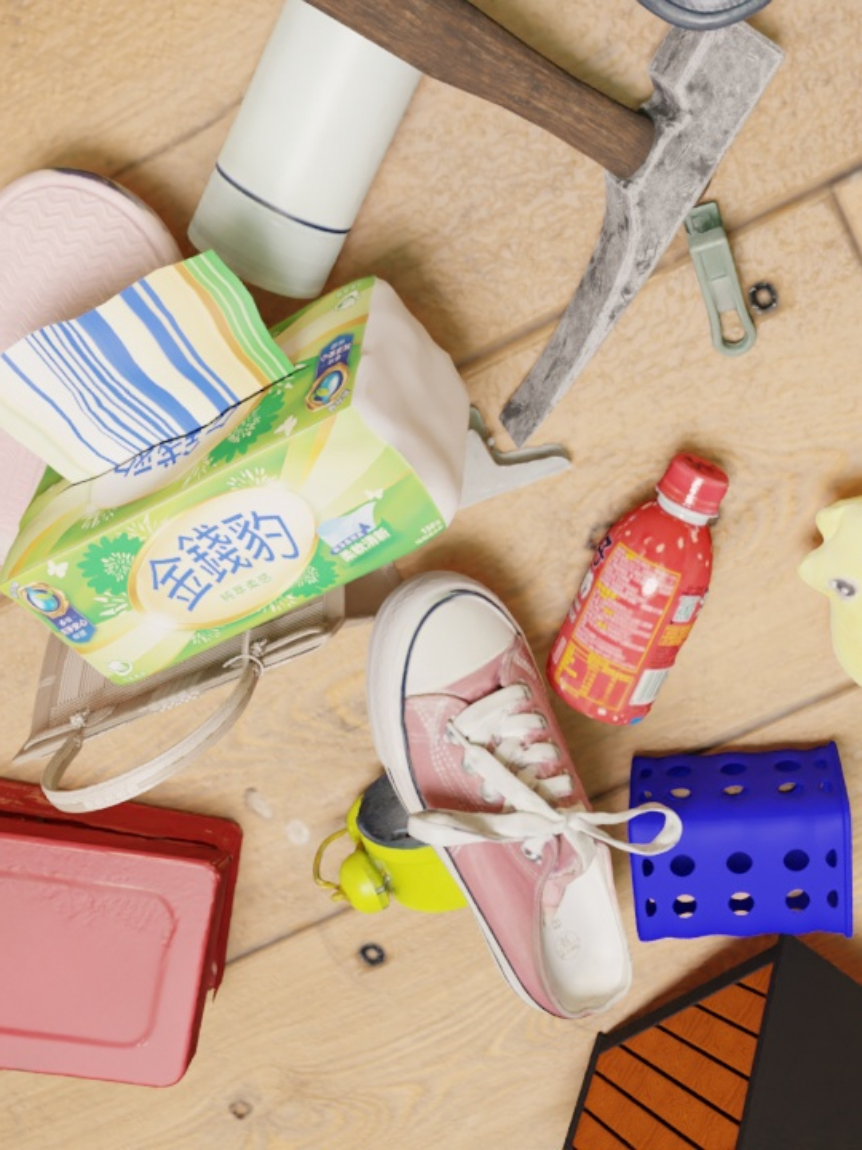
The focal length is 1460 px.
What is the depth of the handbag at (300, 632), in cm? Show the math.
Opposite edges: (42, 659), (399, 583)
Physical span across the view ≈ 17.1 cm
Apparent span = √((399 - 42)² + (659 - 583)²) = 365 px
Distance = focal length · physical span / apparent span = 1460 · 17.1 / 365 = 68.4 cm
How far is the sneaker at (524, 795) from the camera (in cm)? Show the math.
Opposite edges: (369, 642), (631, 964)
Physical span across the view ≈ 20.1 cm
Apparent span = √((631 - 369)² + (964 - 642)²) = 415 px
Distance = focal length · physical span / apparent span = 1460 · 20.1 / 415 = 70.7 cm
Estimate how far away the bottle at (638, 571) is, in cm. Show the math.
Opposite edges: (705, 458), (585, 716)
Physical span across the view ≈ 14.4 cm
Apparent span = √((705 - 585)² + (716 - 458)²) = 285 px
Distance = focal length · physical span / apparent span = 1460 · 14.4 / 285 = 73.8 cm
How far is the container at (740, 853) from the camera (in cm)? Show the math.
Opposite edges: (627, 859), (853, 858)
Physical span across the view ≈ 12.2 cm
Apparent span = √((853 - 627)² + (859 - 858)²) = 226 px
Distance = focal length · physical span / apparent span = 1460 · 12.2 / 226 = 78.8 cm
